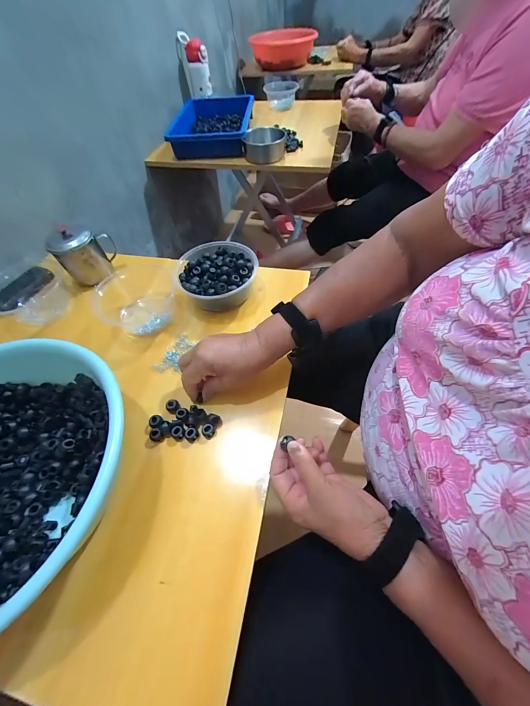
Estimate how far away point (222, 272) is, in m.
0.45
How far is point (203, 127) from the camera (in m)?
0.86
